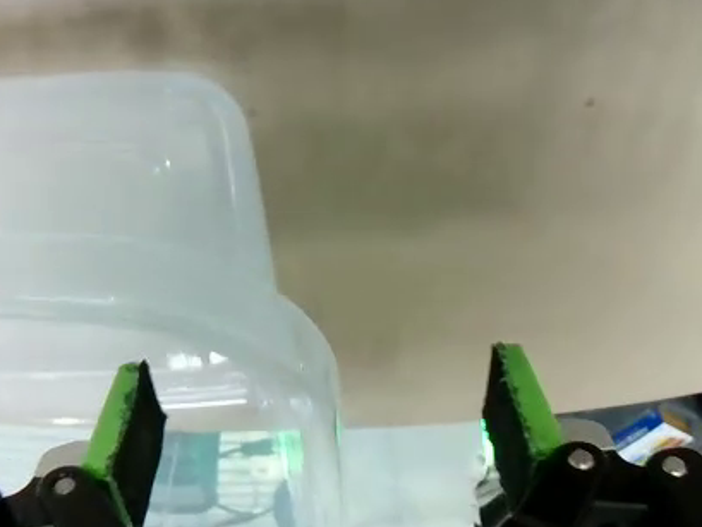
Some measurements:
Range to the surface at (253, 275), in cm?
20.4
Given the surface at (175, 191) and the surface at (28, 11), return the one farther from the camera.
surface at (175, 191)
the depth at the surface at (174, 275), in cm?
19.7
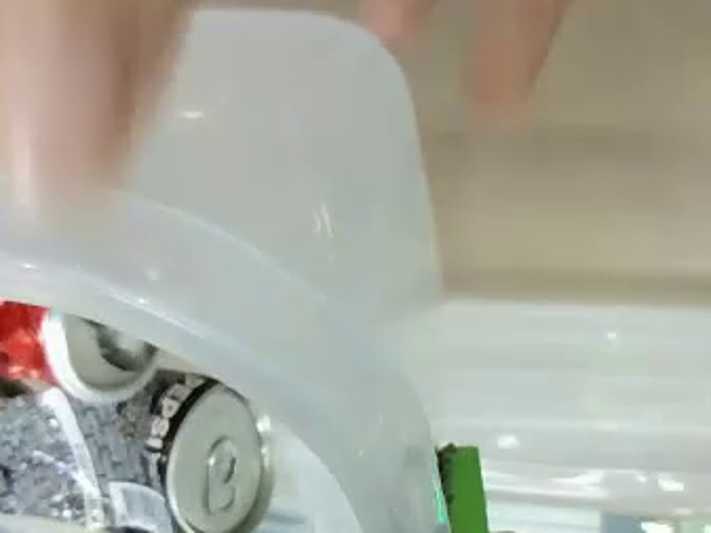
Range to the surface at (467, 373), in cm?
38.3
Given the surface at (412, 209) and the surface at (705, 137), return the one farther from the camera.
surface at (412, 209)
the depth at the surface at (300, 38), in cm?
32.9
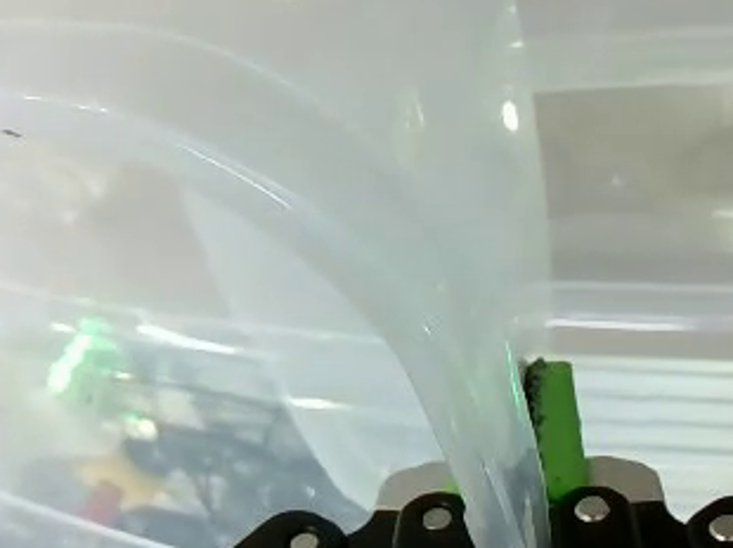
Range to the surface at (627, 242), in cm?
33.1
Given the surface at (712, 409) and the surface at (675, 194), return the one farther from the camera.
surface at (712, 409)
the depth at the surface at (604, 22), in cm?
25.8
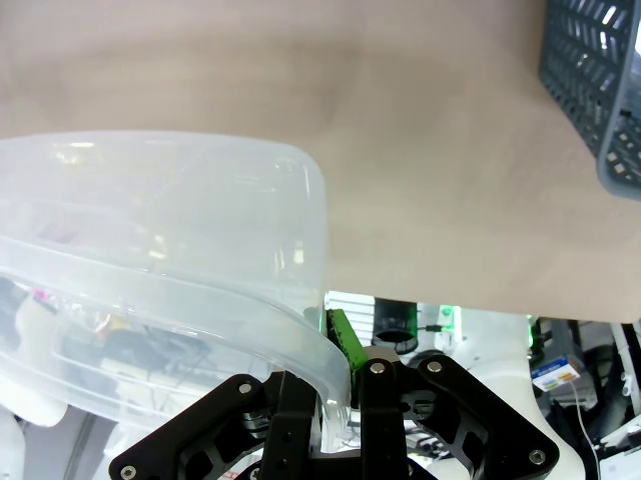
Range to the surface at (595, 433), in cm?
125.9
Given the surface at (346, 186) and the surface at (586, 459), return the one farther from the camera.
surface at (586, 459)
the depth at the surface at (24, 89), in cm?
28.1
